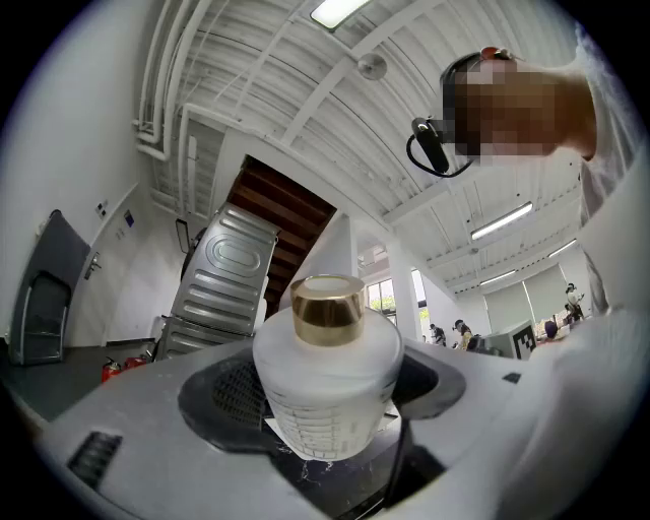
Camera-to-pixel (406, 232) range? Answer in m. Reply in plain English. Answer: Relative to the camera, pixel (406, 232) sits at a depth of 2.46 meters.
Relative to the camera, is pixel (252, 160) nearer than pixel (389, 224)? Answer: Yes
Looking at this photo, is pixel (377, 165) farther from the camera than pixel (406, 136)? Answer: Yes
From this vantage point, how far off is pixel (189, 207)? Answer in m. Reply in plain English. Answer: The camera sees pixel (189, 207) at a depth of 1.79 meters.
